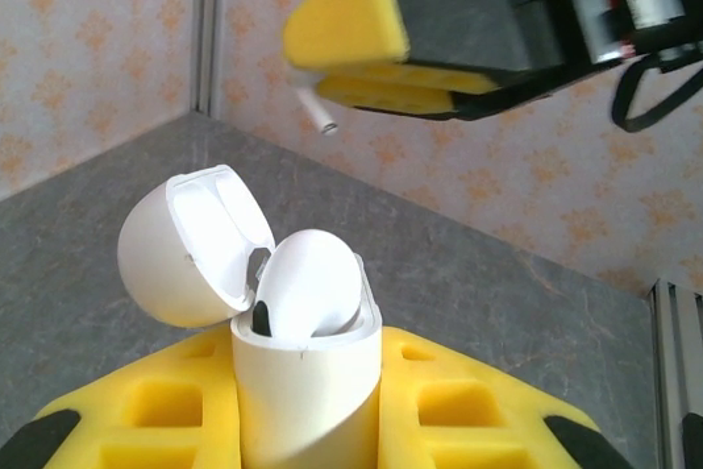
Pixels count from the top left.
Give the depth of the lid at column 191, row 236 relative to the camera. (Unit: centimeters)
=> 6.6
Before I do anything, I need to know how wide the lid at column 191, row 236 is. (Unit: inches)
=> 0.8
